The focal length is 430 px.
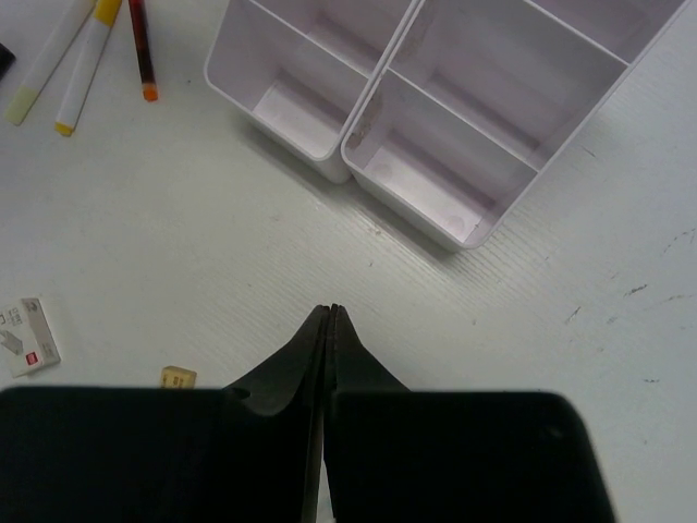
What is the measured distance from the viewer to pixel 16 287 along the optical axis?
1.126ft

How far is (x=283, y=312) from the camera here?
0.31 metres

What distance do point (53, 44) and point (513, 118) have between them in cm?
36.0

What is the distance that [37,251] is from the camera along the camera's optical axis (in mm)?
342

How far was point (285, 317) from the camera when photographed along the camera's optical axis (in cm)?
31.2

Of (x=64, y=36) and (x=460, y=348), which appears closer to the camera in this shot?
(x=460, y=348)

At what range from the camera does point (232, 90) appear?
0.28m

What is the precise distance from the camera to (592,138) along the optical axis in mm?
286

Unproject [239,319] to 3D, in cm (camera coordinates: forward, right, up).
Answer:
(31.7, -8.1, -3.8)

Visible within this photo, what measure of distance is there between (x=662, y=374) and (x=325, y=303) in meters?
0.23

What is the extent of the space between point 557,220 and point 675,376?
0.415 ft

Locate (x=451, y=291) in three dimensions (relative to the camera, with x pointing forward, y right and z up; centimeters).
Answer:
(29.6, 7.1, -1.6)

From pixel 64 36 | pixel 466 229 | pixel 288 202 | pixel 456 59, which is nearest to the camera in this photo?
pixel 456 59

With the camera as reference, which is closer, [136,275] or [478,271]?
[478,271]

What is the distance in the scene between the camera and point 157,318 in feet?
1.07

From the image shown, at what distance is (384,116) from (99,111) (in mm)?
237

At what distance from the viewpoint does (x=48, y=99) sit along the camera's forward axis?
0.34 meters
